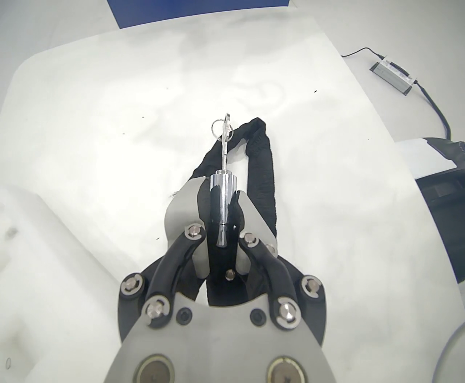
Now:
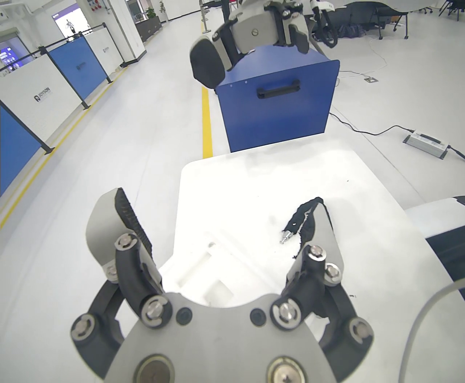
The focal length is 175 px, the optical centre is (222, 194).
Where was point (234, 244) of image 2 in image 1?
[78, 224]
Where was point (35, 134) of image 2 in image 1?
out of view
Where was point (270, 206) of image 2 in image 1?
[165, 139]
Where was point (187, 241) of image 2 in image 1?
out of view
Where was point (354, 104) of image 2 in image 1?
[326, 14]
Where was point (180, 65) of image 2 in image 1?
out of view
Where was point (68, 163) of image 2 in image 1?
out of view
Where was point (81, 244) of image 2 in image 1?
out of view
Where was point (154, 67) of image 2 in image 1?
out of view
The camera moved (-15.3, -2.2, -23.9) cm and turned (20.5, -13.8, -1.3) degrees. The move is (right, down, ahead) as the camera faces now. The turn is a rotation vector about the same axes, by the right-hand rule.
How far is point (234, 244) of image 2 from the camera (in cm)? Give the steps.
Match in image 1: (78, 224)
Lens distortion: too large to triangulate
Depth ~ 44.9 cm
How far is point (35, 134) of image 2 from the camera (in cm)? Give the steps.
Match in image 1: out of view, so can't triangulate
Depth ~ 230.2 cm
